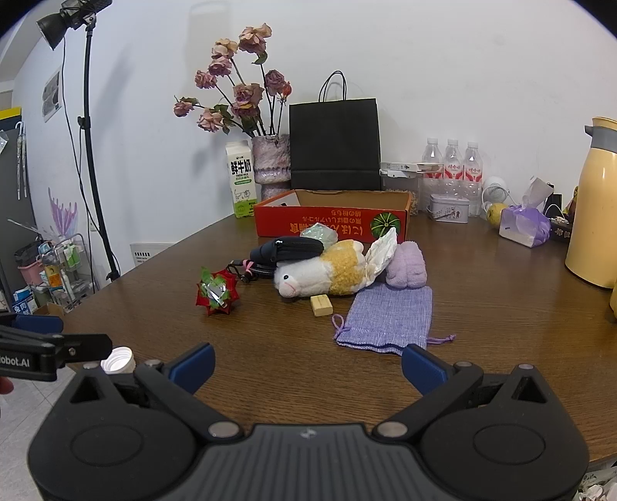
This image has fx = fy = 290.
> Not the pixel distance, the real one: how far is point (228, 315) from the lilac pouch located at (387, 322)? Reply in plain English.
From point (228, 315) to the lilac pouch located at (387, 322) it is 196 mm.
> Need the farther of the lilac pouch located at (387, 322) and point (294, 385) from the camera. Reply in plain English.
For the lilac pouch located at (387, 322) versus point (294, 385), the deeper object is the lilac pouch located at (387, 322).
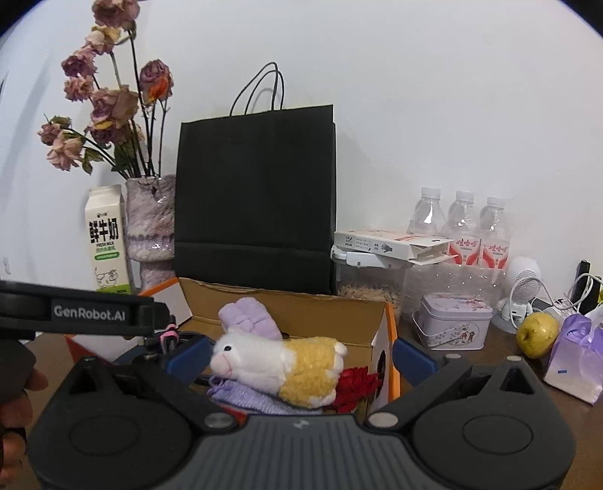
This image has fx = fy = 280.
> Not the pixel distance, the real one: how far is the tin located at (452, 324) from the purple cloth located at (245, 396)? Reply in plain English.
From the tin located at (452, 324) to the purple cloth located at (245, 396) it is 290 mm.
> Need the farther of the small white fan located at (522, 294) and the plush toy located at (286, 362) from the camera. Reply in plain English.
For the small white fan located at (522, 294) versus the plush toy located at (286, 362), the deeper object is the small white fan.
